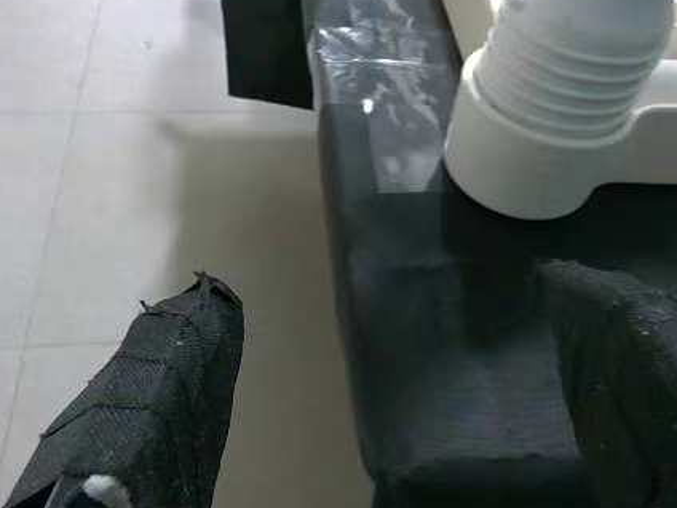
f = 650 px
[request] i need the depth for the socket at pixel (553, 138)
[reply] 184 millimetres
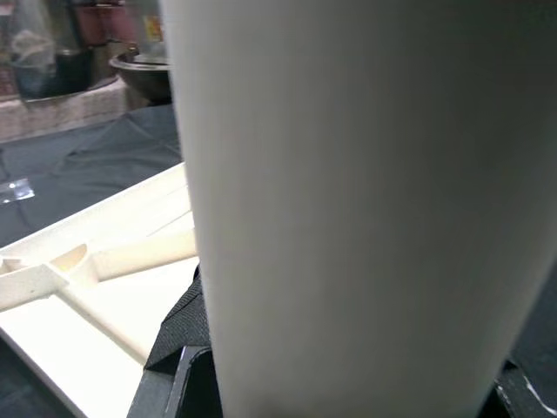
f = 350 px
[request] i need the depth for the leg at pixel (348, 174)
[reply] 45 millimetres
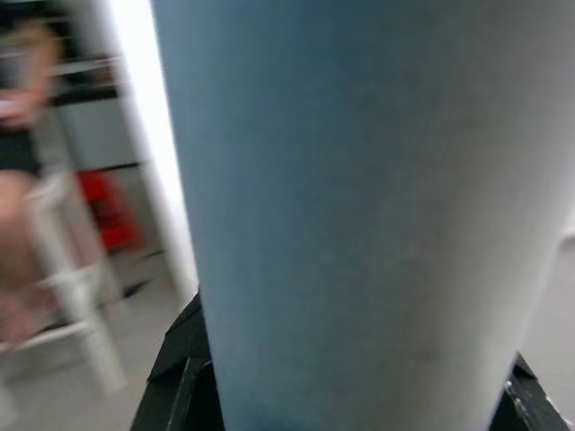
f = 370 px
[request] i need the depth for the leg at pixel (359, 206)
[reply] 45 millimetres
